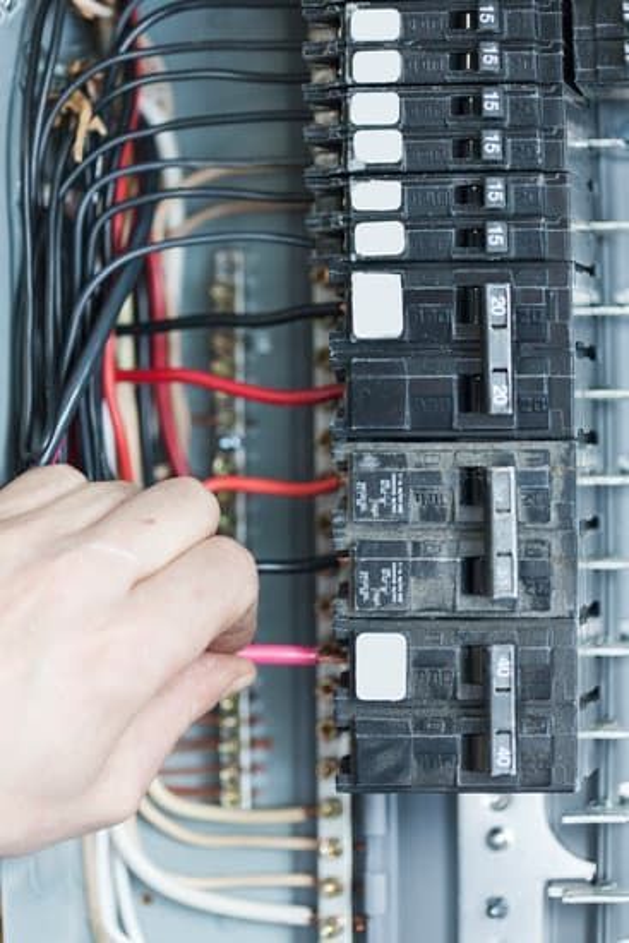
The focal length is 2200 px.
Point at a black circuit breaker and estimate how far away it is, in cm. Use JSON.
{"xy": [460, 530], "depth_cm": 65.0}
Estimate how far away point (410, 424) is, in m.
0.651
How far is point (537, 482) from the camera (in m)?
0.648
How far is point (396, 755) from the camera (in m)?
0.651
